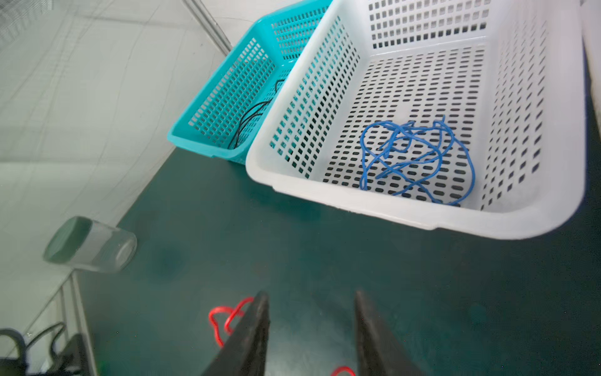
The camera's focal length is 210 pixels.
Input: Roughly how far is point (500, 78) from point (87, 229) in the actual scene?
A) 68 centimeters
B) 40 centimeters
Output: A
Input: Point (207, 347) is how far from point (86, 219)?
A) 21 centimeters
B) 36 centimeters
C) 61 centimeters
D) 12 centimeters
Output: B
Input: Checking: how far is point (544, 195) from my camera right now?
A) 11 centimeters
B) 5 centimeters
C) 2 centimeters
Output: A
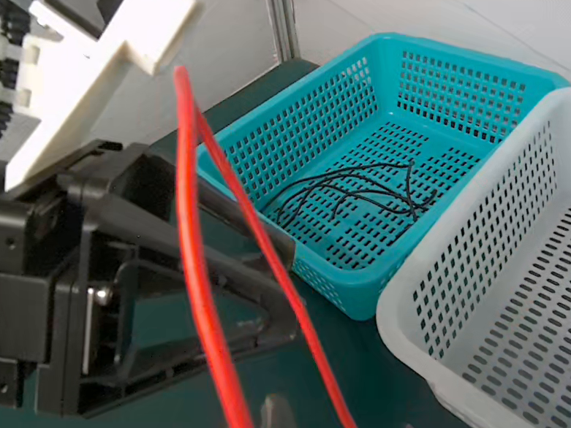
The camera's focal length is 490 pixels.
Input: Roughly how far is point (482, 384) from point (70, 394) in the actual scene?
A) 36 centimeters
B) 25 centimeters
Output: A
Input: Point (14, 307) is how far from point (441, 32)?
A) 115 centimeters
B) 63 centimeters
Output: B
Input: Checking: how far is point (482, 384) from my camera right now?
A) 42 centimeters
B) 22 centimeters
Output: A
